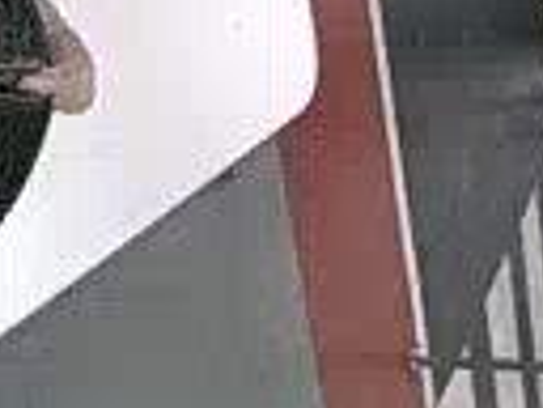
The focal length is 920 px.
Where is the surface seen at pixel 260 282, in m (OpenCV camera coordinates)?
(-0.021, 0.187, 2.325)

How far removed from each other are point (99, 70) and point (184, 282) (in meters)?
1.606

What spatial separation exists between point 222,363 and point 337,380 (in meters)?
0.866

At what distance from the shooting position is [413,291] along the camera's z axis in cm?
344.9

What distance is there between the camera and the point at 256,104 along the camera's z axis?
1.815 ft

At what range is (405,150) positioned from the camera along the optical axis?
342.9 centimetres

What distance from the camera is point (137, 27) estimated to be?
0.453 metres

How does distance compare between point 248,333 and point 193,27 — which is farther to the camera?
point 248,333

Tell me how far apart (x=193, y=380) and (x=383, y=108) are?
1477 mm

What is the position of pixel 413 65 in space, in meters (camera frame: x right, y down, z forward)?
(0.555, -0.537, 3.531)

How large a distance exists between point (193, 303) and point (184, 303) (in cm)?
2.9

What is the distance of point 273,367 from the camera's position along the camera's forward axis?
2.363 metres

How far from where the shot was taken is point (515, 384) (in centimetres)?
485.3

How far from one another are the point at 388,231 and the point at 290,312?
876mm

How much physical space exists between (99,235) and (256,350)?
6.193ft

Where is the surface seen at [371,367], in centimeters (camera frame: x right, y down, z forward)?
(33.5, 53.2, 312.6)

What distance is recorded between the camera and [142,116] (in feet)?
1.495

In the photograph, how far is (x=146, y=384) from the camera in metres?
1.877

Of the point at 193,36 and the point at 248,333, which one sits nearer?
the point at 193,36

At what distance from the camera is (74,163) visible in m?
0.412
